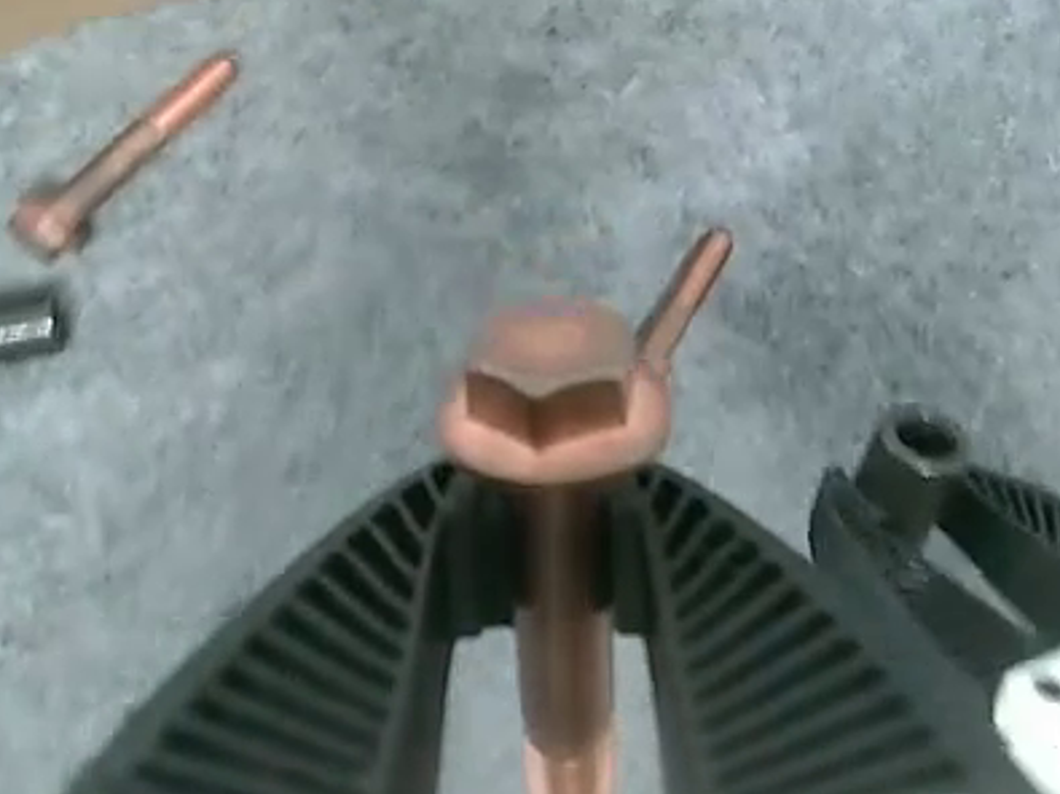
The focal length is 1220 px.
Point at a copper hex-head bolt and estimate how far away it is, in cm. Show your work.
Position in the image: (52, 213)
Endpoints: (26, 246), (217, 54)
Apparent size = √((217 − 26)² + (246 − 54)²) = 271 px
Real size ≈ 6.2 cm
Distance = focal length × real size ÷ apparent size = 1220 × 6.2 ÷ 271 = 27.9 cm
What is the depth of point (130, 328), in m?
0.284
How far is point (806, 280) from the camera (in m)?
0.338
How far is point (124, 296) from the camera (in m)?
0.284
